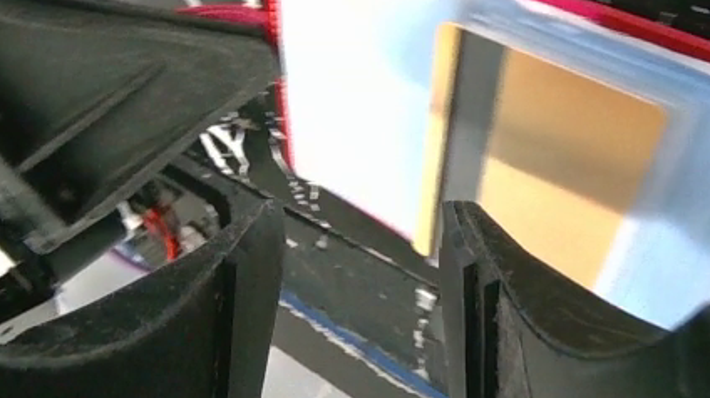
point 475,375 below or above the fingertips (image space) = below
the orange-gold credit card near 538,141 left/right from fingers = 0.042 meters to the right
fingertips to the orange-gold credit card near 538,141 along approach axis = 0.016 meters
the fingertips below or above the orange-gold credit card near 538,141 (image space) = below
